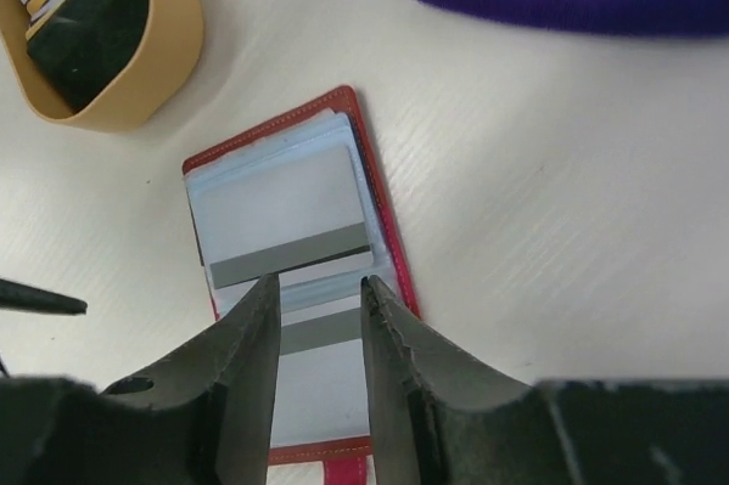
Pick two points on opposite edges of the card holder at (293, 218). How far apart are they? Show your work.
Actual span ≈ 16.0 cm
Edges: (263, 123), (359, 454)
Span in the image = √((359 − 263)² + (454 − 123)²) = 345 px
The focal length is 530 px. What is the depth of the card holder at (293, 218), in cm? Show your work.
Distance = focal length × actual span ÷ span in the image = 530 × 16.0 ÷ 345 = 24.6 cm
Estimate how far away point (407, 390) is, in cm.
7.1
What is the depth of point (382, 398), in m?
0.093
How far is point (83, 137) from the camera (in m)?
0.318
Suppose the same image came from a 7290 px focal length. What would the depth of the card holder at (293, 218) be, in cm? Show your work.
Distance = focal length × actual span ÷ span in the image = 7290 × 16.0 ÷ 345 = 338.1 cm
